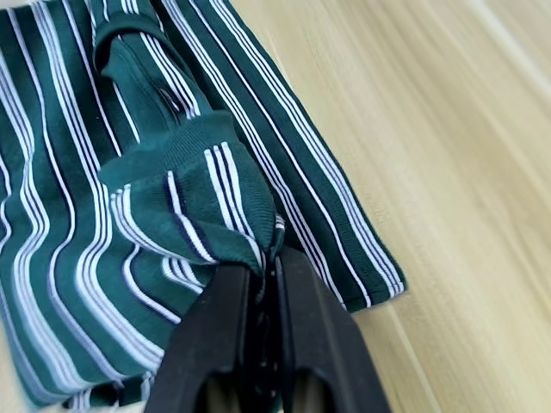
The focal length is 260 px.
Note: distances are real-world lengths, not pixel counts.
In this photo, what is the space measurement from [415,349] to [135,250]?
0.162 m

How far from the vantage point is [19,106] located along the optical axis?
14.8cm

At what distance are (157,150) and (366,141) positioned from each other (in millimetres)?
149

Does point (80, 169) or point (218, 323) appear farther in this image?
point (80, 169)

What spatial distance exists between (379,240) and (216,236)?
0.119 meters

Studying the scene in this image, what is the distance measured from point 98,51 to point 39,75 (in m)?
0.038

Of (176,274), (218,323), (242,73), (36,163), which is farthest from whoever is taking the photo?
(242,73)

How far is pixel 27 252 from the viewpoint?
0.127m

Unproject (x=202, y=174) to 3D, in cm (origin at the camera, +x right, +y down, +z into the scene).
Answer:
(-2.6, -1.8, 9.7)

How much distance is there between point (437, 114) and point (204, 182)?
20.7 centimetres

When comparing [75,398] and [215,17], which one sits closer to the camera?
[75,398]

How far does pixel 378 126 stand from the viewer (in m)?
0.202

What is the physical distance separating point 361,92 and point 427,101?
55 millimetres

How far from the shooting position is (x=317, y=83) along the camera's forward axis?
0.209m

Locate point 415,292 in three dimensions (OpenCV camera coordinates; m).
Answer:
(0.089, 0.043, 0.165)

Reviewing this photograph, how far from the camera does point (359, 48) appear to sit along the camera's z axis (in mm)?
224

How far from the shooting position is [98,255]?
11.5 cm

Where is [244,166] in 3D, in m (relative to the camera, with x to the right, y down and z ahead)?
(-0.011, -0.021, 0.098)

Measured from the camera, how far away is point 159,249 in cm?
9.0

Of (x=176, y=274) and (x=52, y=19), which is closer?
(x=176, y=274)

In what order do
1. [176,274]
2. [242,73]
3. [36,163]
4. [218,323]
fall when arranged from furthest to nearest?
[242,73] > [36,163] > [176,274] > [218,323]

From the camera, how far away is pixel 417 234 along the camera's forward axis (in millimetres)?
177

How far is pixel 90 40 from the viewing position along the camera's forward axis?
0.164m
